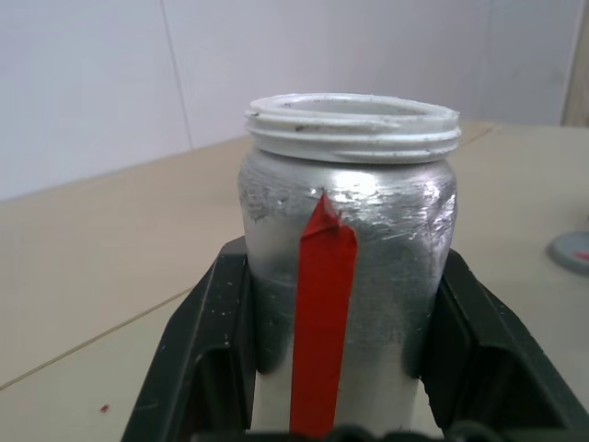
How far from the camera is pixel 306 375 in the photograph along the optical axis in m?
0.066

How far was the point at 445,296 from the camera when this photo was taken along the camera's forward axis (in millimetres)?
66

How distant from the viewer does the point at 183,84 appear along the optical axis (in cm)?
59.3

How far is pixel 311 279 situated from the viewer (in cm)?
6.0

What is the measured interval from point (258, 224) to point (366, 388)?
38mm

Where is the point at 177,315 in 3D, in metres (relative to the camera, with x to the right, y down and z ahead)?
(-0.021, 0.016, 0.063)

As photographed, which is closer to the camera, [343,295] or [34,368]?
[343,295]

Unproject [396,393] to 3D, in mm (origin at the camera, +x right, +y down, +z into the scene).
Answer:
(20, 34, 73)

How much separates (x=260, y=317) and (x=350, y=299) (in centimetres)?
2.0

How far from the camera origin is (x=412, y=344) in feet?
0.226

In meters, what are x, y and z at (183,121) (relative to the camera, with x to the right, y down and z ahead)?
(-0.187, -0.171, 0.608)

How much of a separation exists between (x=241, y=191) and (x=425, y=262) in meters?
0.036

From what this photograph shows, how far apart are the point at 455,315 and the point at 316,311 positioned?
0.96 inches

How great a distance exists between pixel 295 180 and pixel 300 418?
1.79 inches

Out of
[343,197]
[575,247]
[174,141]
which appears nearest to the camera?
[343,197]

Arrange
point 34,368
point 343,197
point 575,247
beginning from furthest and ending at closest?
point 575,247 > point 34,368 > point 343,197

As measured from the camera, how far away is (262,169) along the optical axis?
0.211ft

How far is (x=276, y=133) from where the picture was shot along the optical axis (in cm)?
6.0

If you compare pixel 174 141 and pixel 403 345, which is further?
pixel 174 141

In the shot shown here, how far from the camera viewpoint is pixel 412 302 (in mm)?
65

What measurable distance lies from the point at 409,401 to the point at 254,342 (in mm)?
36

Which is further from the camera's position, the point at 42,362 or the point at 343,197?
the point at 42,362

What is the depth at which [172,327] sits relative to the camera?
6.1 centimetres
